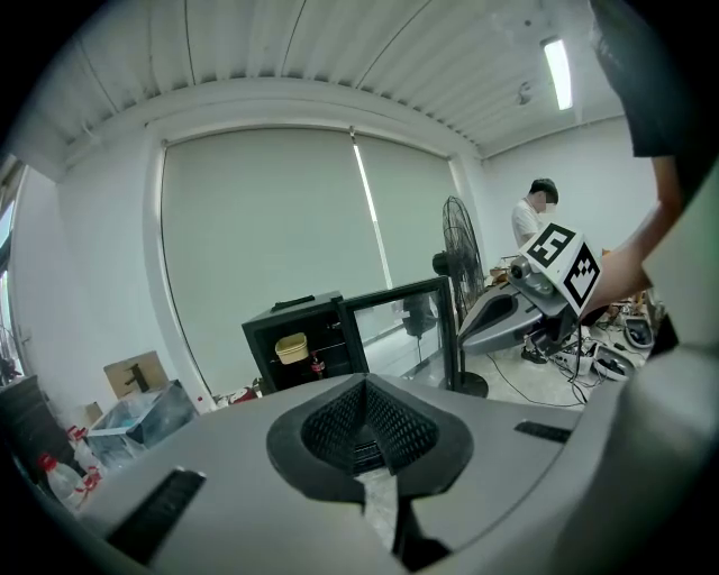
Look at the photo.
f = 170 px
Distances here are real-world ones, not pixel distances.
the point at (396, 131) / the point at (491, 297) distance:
237cm.
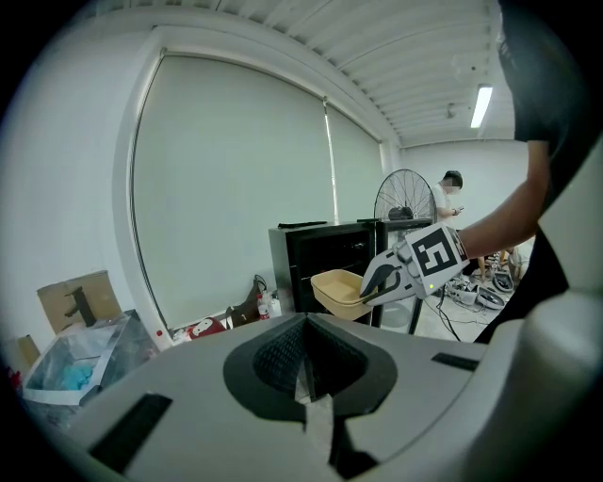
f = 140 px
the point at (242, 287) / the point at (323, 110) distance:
216cm.
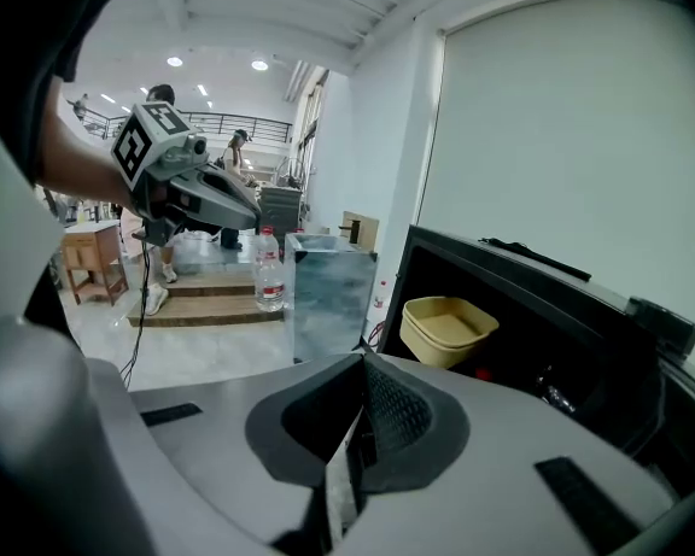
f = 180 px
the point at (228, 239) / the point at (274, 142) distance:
545cm.
